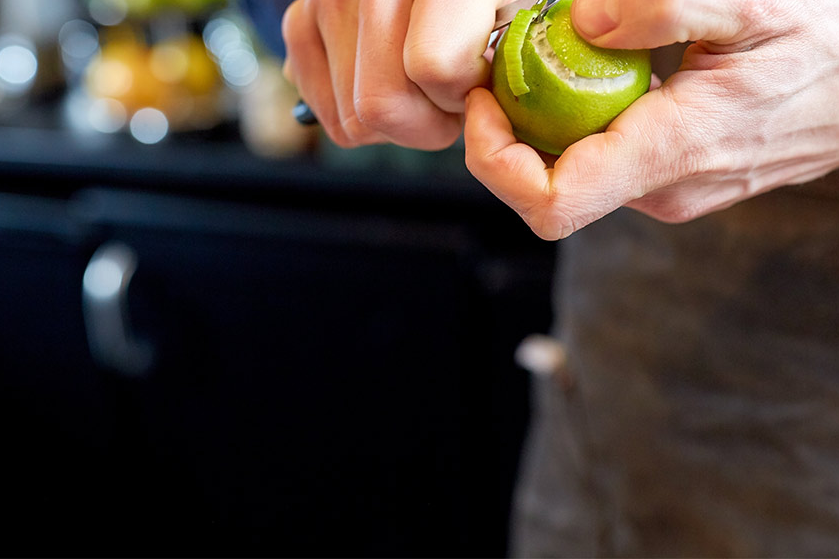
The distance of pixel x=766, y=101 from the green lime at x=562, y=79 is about 0.072 m.
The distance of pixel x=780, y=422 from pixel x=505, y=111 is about 0.271 m.
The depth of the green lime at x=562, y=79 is 0.393 m.
